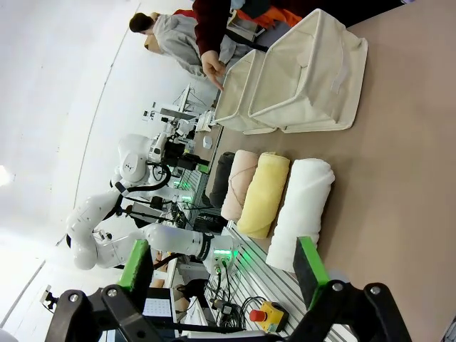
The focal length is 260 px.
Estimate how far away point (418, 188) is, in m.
0.298
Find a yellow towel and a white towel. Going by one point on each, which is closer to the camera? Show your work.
Yellow towel: at (265, 190), depth ≈ 61.4 cm
White towel: at (312, 174), depth ≈ 44.3 cm
Compare the depths: 44.3 < 61.4
Closer to the camera: white towel
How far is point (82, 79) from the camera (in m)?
3.885
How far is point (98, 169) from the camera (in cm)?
451.7
